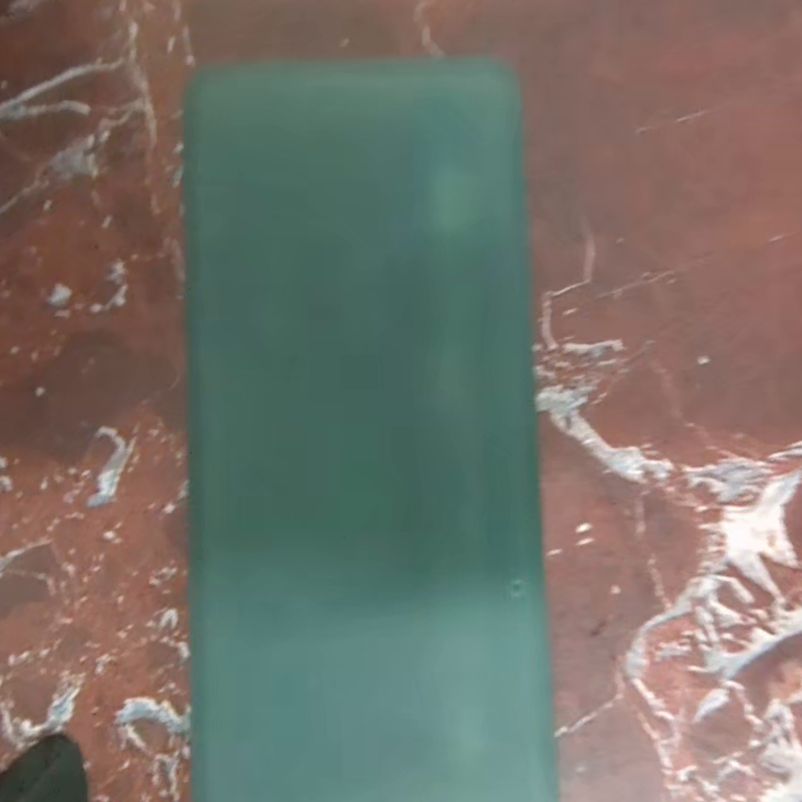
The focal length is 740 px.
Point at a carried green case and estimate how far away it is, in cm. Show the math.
Location: (371, 641)
Opposite edges: (192, 540), (538, 532)
Size in pixels = √((538 - 192)² + (540 - 532)²) = 346 px
Real size ≈ 6.6 cm
Depth = focal length · real size / size in pixels = 740 · 6.6 / 346 = 14.1 cm
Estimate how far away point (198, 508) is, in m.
0.140
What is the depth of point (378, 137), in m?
0.147
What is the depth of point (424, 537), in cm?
14.2
